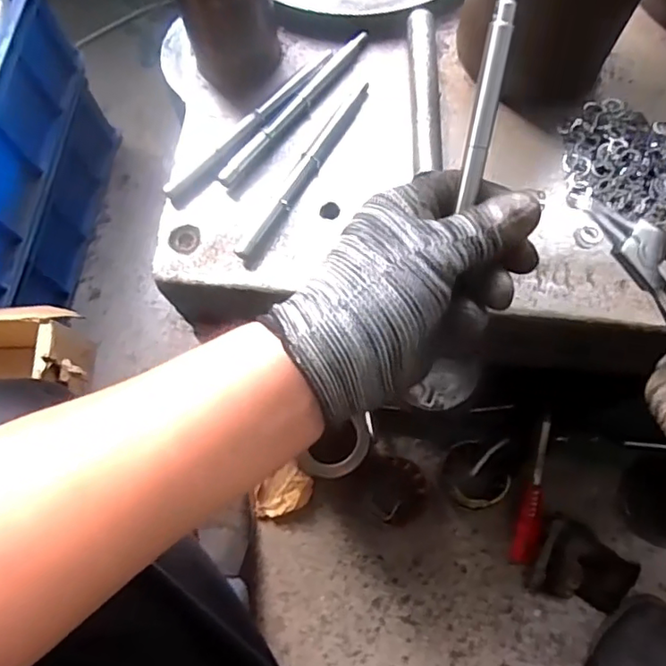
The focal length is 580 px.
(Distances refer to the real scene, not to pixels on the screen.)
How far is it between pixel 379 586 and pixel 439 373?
28.3 cm

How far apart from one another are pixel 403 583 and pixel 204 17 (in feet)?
2.19

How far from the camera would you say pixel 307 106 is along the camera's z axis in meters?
0.43

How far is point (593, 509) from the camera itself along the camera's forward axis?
31.29 inches

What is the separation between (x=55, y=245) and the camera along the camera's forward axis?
0.83m

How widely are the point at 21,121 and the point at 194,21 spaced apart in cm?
42.1

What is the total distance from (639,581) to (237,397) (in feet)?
2.37

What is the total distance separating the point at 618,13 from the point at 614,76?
68 millimetres

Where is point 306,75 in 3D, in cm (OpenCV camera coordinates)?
(-2.0, -19.0, 42.7)

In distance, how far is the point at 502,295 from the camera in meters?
0.28

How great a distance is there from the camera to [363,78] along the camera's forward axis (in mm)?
441

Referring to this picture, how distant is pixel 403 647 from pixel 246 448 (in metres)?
0.59

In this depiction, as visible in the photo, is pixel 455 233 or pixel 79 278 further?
pixel 79 278

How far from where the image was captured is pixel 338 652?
2.387 feet

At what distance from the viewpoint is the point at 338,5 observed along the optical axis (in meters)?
0.44

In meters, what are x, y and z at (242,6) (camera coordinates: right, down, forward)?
(-0.059, -0.213, 0.379)

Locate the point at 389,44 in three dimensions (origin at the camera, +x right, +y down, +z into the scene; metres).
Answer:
(0.044, -0.227, 0.452)

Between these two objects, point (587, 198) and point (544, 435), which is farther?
point (544, 435)

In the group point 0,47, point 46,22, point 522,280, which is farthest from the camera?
point 46,22

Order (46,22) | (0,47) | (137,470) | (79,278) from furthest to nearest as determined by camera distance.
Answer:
(79,278) → (46,22) → (0,47) → (137,470)

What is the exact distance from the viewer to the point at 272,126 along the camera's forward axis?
415 mm

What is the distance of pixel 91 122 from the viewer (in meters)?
0.85
